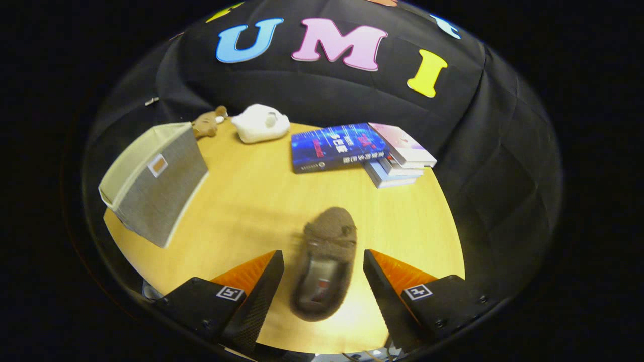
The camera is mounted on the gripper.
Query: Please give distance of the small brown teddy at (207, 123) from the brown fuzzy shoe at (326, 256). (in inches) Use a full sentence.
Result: Measured in 3D, the distance from the small brown teddy at (207, 123) to the brown fuzzy shoe at (326, 256) is 26 inches.
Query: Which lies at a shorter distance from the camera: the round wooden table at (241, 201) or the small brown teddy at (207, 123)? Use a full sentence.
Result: Between the round wooden table at (241, 201) and the small brown teddy at (207, 123), the one that comes first in depth is the round wooden table.
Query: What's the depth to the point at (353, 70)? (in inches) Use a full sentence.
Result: The range from the camera to the point at (353, 70) is 20 inches.
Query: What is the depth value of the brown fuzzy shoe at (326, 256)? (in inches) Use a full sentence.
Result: The distance from the camera to the brown fuzzy shoe at (326, 256) is 9 inches.
